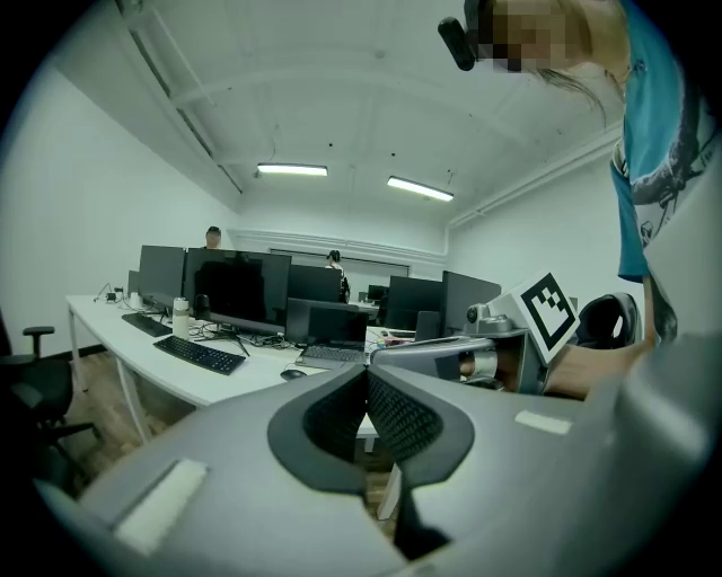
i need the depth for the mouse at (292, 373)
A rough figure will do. about 55 cm
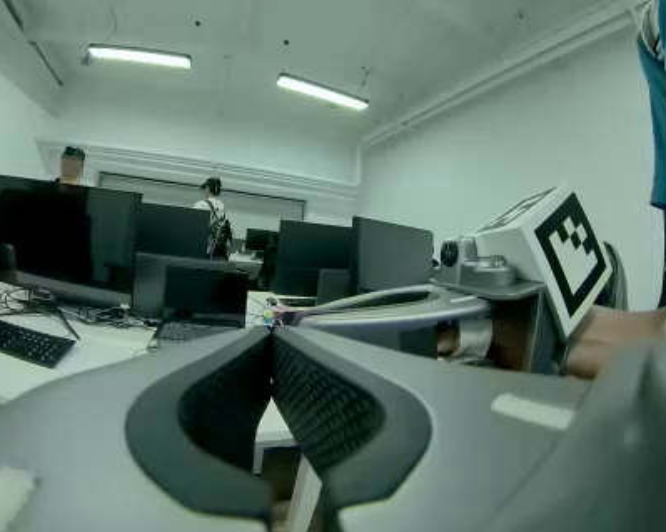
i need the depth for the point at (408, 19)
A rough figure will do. about 181 cm
